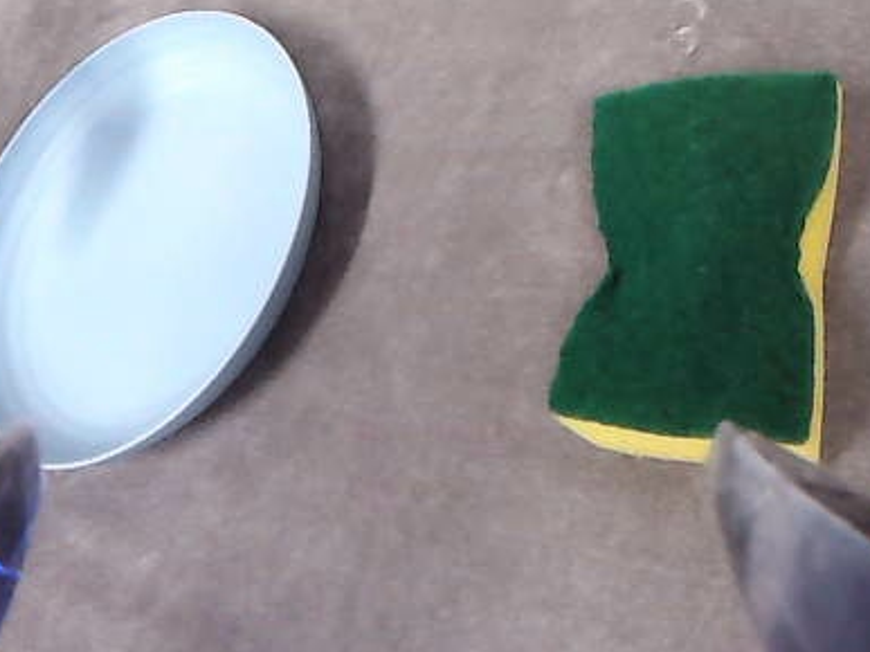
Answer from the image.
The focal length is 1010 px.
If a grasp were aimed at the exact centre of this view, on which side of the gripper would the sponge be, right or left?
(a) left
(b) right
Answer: b
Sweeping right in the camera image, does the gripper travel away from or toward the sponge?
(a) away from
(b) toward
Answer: b
